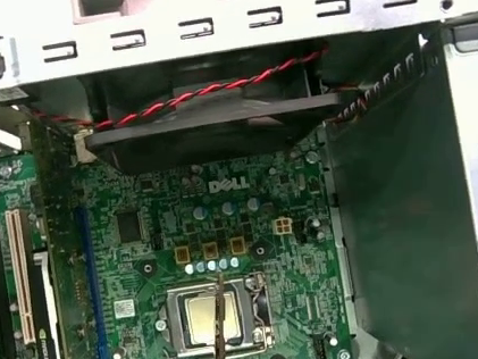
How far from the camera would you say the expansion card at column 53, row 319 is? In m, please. 0.22 m.
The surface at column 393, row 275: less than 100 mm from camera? No.
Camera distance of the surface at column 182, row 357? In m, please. 0.28 m.
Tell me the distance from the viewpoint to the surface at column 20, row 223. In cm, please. 27 cm.
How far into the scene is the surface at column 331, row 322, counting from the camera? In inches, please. 12 in.
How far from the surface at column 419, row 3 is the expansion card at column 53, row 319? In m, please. 0.21 m.
